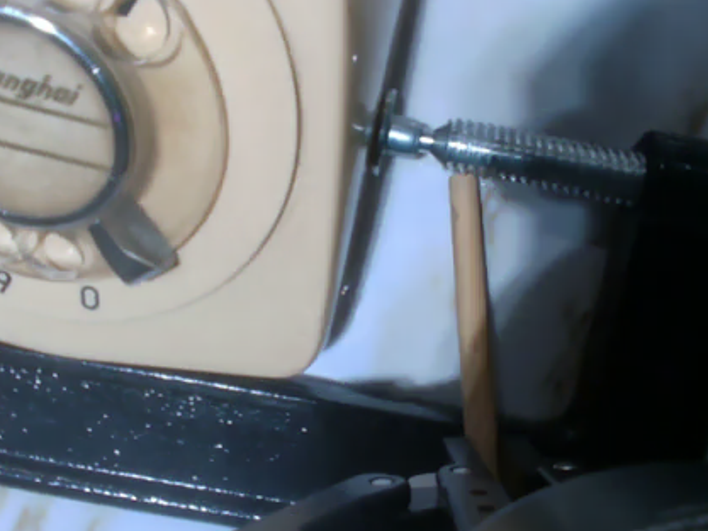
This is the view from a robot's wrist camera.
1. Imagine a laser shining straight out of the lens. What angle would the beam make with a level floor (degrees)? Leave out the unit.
87
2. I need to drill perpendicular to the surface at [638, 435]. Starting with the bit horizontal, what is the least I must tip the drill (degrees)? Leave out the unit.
83
